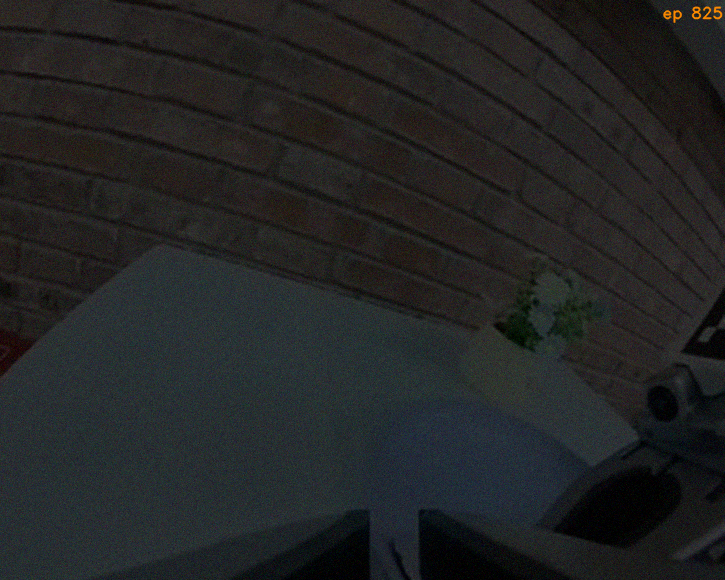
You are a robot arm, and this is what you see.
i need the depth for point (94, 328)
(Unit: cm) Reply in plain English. Measured from the camera, point (94, 328) is 25.4 centimetres away.
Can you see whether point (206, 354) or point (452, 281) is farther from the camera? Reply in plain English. Of point (206, 354) and point (452, 281), the more remote from the camera is point (452, 281).
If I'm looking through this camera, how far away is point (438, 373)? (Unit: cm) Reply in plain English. The scene depth at point (438, 373) is 41.1 centimetres.
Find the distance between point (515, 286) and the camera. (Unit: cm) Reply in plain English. The distance between the lens and point (515, 286) is 60.7 centimetres.
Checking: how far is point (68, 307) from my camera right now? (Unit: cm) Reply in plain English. The range from the camera to point (68, 307) is 47.4 centimetres.
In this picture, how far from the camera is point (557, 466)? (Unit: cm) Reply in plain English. The camera is separated from point (557, 466) by 27.2 centimetres.
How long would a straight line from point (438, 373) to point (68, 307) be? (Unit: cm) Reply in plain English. The actual distance between point (438, 373) and point (68, 307) is close to 56.4 centimetres.
